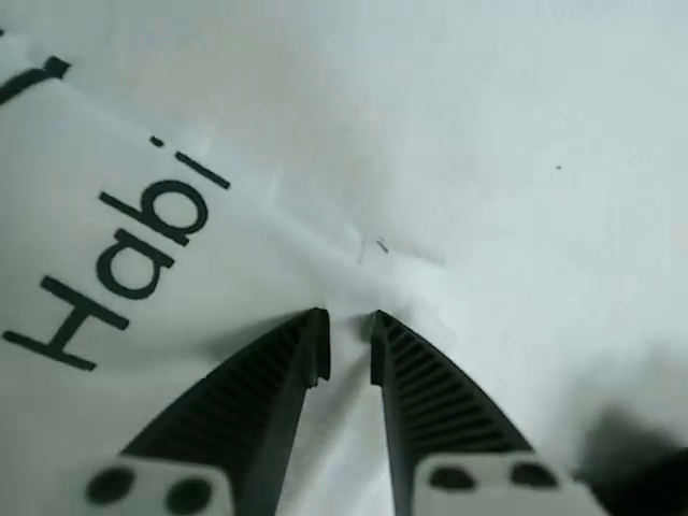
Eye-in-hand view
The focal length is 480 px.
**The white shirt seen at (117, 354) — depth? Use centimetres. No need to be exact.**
13 cm

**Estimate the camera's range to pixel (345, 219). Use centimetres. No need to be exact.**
13 cm

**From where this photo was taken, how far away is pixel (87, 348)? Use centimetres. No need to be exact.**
13 cm

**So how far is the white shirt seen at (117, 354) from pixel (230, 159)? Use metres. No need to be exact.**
0.06 m

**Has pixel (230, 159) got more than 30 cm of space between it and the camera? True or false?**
false

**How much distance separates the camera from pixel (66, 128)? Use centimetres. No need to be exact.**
12 cm

